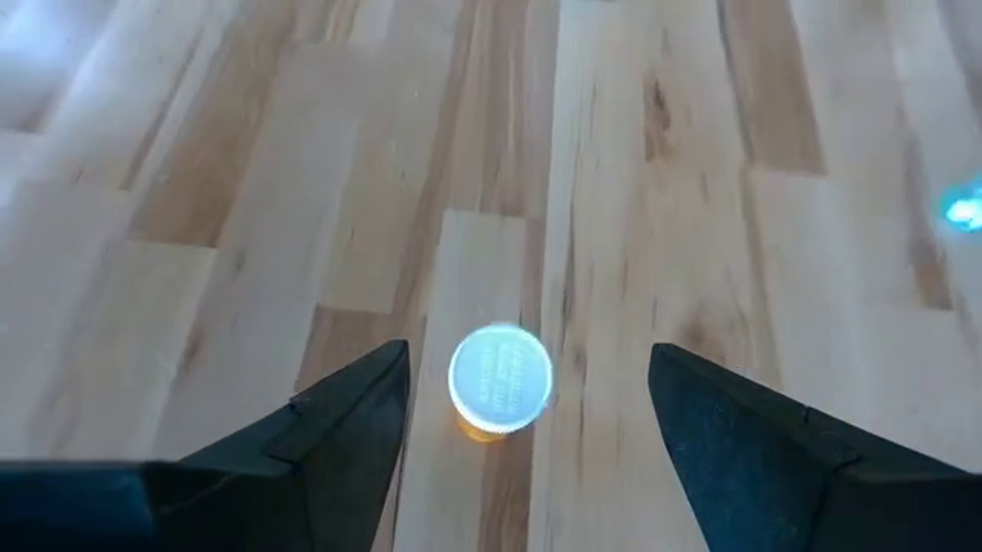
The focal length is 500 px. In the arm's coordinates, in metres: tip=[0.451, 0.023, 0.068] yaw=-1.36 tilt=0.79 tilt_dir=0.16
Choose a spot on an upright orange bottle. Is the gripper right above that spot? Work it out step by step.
Upright orange bottle: at (499, 381)
Spot straight below the gripper: (531, 385)
Gap right in the image ≈ -0.008 m
Gap up in the image ≈ 0.002 m
Image right, in the arm's axes = (cos(yaw), sin(yaw)) = (cos(-1.36), sin(-1.36)) = (0.209, -0.978)
Image up, in the arm's axes = (-sin(yaw), cos(yaw)) = (0.978, 0.209)
Move = gap right × image right + gap up × image up = -0.008 × (0.209, -0.978) + 0.002 × (0.978, 0.209) = (0.000, 0.008) m
New position = tip + move = (0.451, 0.023) + (0.000, 0.008) = (0.451, 0.031) m
Length of the move = √(0.000² + 0.008²) = 0.008 m
Lined up (within 0.02 m)? 0.008 < 0.02, so yes
